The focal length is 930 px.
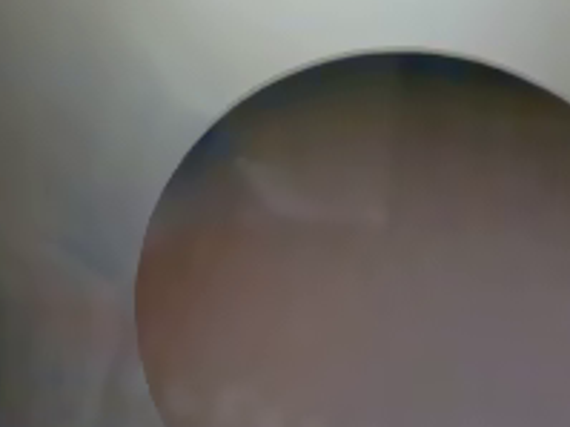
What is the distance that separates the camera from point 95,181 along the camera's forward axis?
3.39 inches

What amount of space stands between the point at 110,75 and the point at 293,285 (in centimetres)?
2.3

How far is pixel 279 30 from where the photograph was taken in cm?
8.0

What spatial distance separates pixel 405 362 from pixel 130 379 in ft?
0.084

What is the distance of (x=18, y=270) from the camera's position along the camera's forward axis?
0.090 m

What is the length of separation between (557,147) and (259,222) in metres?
0.026

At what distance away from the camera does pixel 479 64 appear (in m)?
0.076

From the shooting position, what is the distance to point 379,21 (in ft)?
0.255

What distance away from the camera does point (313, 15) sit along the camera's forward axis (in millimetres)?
79

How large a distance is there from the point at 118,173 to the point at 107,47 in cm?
1.0

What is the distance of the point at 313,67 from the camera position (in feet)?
0.262

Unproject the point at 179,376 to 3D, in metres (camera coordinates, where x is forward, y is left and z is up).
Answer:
(0.088, 0.009, -0.015)

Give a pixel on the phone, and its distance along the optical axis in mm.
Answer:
(399, 328), 82 mm

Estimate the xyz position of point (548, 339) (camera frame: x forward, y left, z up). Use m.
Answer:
(0.079, -0.023, -0.011)

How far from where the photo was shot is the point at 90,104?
8.5 centimetres
